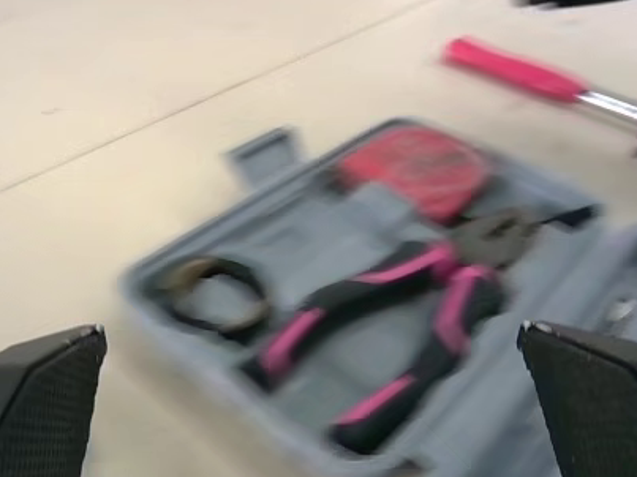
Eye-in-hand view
Point 399,465 sits 7in from the camera.
Point 414,166 sits deeper in the scene than point 375,329, by 3in.
Measured from the camera, the closer of point 278,236 and point 239,460 is point 239,460.
Looking through the camera, point 150,144 is about 14in away.
Between point 239,460 and point 399,465, the distance is 2in.
The depth at point 443,337 is 9in.
